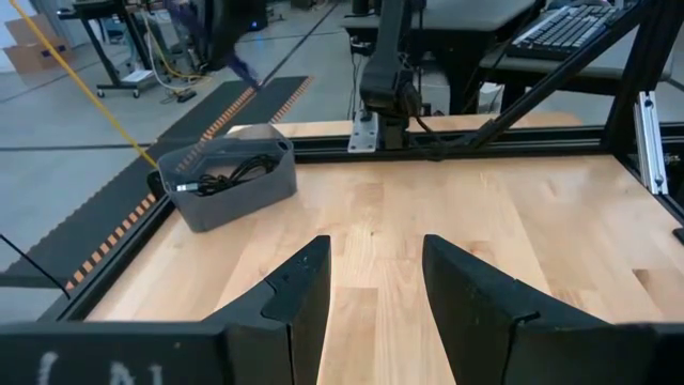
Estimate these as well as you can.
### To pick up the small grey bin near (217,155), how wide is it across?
18.3cm.

